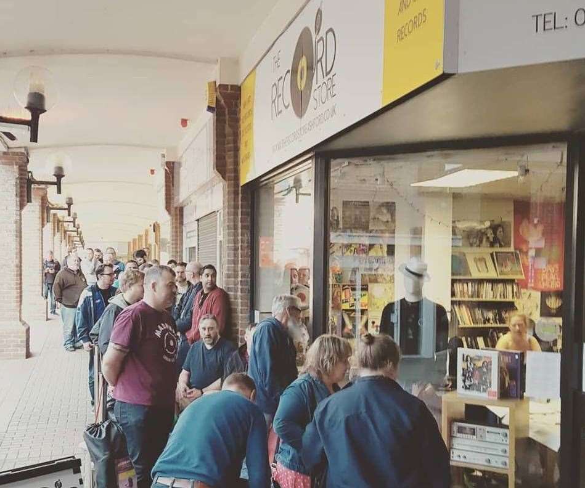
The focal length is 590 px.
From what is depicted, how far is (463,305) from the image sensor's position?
476 cm

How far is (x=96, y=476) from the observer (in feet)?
10.8

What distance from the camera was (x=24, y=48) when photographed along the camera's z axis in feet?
19.0

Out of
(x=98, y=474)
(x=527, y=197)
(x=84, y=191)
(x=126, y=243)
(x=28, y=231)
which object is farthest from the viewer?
(x=126, y=243)

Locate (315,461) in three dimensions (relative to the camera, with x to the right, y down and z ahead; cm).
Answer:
(10, 99, 269)

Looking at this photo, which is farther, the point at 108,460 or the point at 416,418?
the point at 108,460

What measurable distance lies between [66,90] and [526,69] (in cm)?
618

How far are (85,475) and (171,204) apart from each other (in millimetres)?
7809

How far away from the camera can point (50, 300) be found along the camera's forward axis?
58.6ft

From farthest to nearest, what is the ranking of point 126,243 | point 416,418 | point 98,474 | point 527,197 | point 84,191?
1. point 126,243
2. point 84,191
3. point 527,197
4. point 98,474
5. point 416,418

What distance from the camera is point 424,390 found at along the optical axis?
442 centimetres

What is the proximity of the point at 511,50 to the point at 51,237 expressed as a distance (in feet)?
63.8

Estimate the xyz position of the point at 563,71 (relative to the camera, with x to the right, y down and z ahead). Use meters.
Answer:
(1.13, -0.72, 2.46)

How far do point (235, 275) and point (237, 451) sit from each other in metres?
3.99

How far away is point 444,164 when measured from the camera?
4312 millimetres

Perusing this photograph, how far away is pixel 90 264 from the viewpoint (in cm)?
1136

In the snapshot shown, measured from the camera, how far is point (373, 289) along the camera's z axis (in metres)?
4.74

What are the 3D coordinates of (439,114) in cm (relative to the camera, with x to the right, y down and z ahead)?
(80, -71, 322)

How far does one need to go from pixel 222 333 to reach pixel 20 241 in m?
5.60

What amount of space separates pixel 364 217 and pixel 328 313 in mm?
816

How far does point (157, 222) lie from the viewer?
1823 centimetres

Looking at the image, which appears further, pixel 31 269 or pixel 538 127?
pixel 31 269
